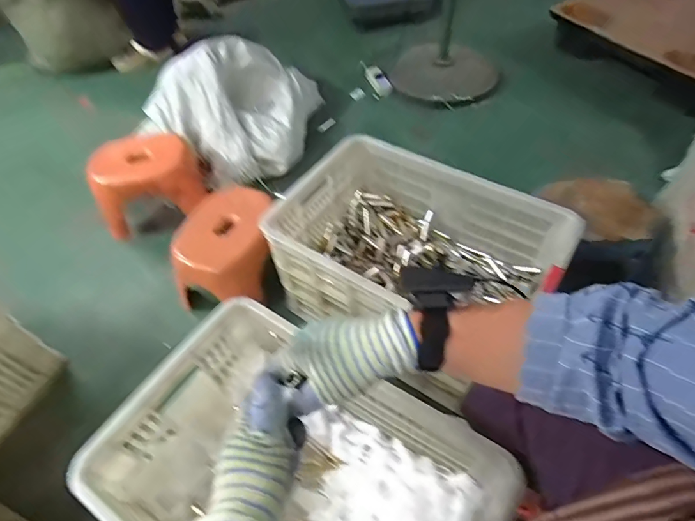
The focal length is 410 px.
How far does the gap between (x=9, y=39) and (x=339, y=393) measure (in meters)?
2.193

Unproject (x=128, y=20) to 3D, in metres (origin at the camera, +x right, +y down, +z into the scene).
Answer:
(-0.865, -0.946, 1.631)

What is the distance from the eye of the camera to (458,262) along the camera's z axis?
3.136ft

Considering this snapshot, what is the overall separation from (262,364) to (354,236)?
37.8 cm

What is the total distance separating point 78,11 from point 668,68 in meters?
2.075

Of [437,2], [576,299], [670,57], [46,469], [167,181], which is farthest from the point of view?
[437,2]

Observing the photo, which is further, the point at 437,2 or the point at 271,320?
the point at 437,2

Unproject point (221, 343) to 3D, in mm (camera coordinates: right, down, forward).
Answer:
(-223, 147, 733)

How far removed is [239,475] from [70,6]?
1946 mm

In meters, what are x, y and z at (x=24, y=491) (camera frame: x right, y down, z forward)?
(-0.651, 0.467, 0.834)

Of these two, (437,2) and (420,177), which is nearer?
(420,177)

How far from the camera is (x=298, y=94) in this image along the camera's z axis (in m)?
1.373

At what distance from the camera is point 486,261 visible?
94.8cm

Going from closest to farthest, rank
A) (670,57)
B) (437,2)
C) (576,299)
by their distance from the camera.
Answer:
(576,299)
(670,57)
(437,2)

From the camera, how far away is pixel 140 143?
1147mm

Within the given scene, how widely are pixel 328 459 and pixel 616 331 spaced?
57.6 cm

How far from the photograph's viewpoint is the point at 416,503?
0.657 m

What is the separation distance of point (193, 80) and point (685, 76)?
1.463m

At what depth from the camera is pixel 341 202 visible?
1.025m

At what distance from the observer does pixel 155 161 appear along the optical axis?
1146mm

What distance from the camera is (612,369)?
13.38 inches

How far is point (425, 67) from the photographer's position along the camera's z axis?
1.540m

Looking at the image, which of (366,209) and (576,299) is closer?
(576,299)
